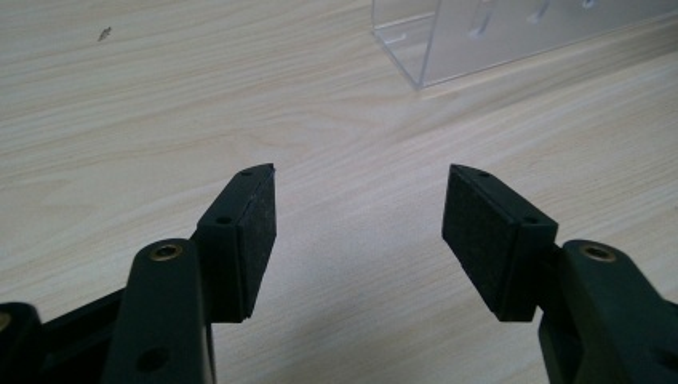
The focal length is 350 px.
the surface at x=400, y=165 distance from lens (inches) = 6.8
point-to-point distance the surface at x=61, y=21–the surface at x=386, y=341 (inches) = 11.7
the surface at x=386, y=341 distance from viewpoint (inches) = 5.0
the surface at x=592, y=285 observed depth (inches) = 2.5
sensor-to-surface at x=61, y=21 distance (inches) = 9.5
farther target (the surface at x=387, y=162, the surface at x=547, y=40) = surface at x=547, y=40
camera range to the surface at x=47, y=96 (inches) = 7.8
